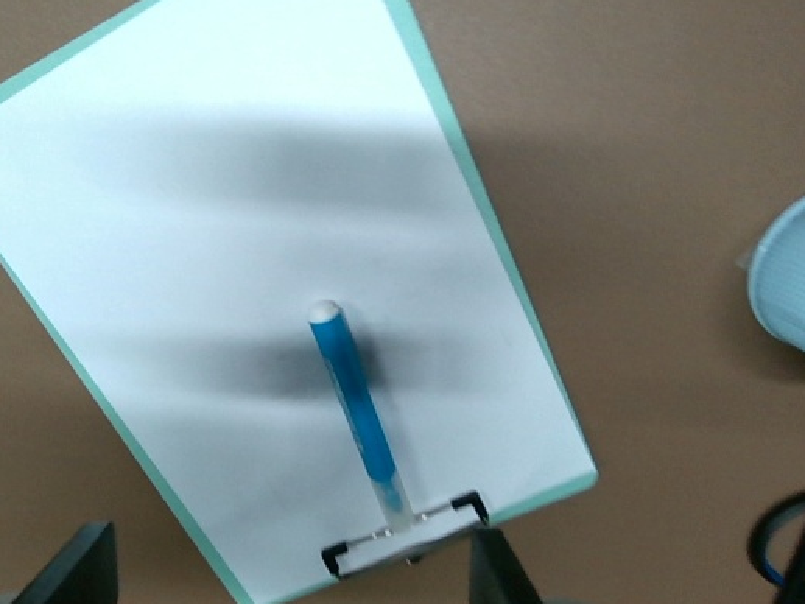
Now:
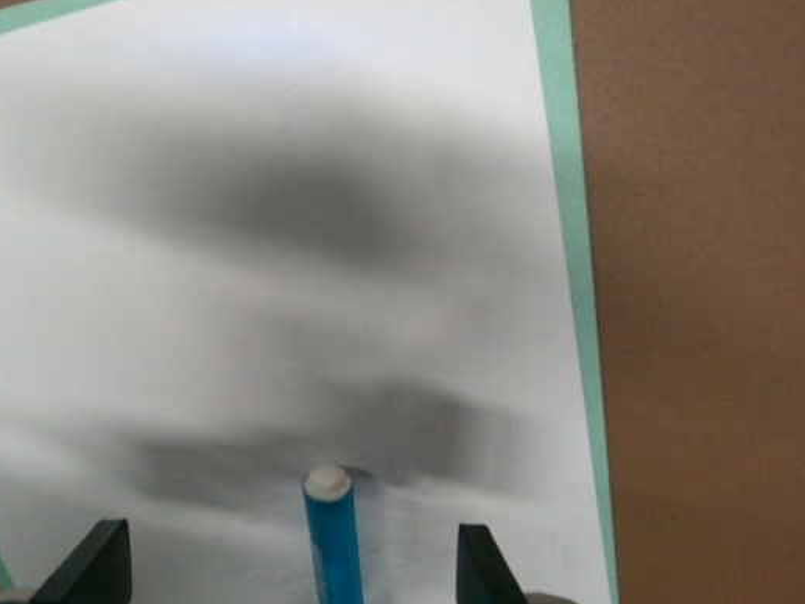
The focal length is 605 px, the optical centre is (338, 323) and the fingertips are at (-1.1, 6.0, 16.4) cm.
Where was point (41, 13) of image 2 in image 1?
[65, 55]
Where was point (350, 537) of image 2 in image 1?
[347, 344]
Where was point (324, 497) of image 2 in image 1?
[322, 319]
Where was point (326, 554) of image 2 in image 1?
[332, 361]
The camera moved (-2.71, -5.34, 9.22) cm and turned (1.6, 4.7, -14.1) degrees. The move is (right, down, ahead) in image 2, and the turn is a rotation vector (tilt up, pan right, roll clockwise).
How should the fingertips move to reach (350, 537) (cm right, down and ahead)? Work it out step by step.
Match in image 1: (347, 344)
Lens distortion: small
Corrected for the turn = (347, 344) rotated by (-1.6, -4.7, 14.1) degrees = (290, 356)
Shift in y = 356 − 537 = -181 px
Pixels from centre = 356 − 323 = 33 px
Depth = (focal length × move down − pixels from centre × move ahead) ÷ shift = (605 × (-5.34) − 33 × 9.22) ÷ (-181) = (-3230.7 − 304.26) ÷ (-181) = -3534.96 ÷ (-181) = 19.5 cm
Right of the camera = (x − centre x) × depth ÷ focal length = (350 − 338) × 19.5 ÷ 605 = 0.4 cm
Down from the camera = (y − centre y) × depth ÷ focal length = (537 − 323) × 19.5 ÷ 605 = 6.9 cm
From the fingertips = (right, down, depth) − fingertips = (0.4, 6.9, 19.5) − (-1.1, 6.0, 16.4) = (1.5, 0.9, 3.1) cm
Between the fingers? no
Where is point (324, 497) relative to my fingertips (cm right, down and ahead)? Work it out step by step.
Match in image 1: (322, 319)
Lens distortion: small
Corrected for the turn = (322, 319) rotated by (-1.6, -4.7, 14.1) degrees = (272, 326)
Shift in y = 326 − 497 = -171 px
Pixels from centre = 326 − 323 = 3 px
Depth = (focal length × move down − pixels from centre × move ahead) ÷ shift = (605 × (-5.34) − 3 × 9.22) ÷ (-171) = (-3230.7 − 27.66) ÷ (-171) = -3258.36 ÷ (-171) = 19.1 cm
Right of the camera = (x − centre x) × depth ÷ focal length = (324 − 338) × 19.1 ÷ 605 = -0.4 cm
Down from the camera = (y − centre y) × depth ÷ focal length = (497 − 323) × 19.1 ÷ 605 = 5.5 cm
From the fingertips = (right, down, depth) − fingertips = (-0.4, 5.5, 19.1) − (-1.1, 6.0, 16.4) = (0.7, -0.5, 2.7) cm
Between the fingers? no
